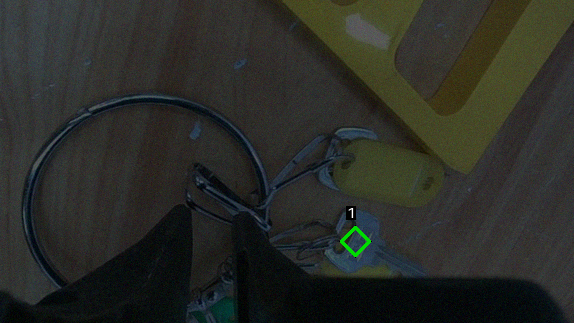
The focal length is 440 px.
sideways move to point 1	Right: 5.7 cm
